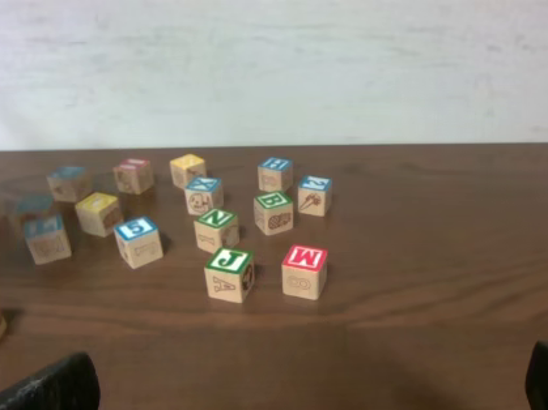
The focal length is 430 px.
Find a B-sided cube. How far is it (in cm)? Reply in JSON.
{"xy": [230, 268], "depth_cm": 32.8}
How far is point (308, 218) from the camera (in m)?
0.447
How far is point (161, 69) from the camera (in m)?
0.549
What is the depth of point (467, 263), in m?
0.383
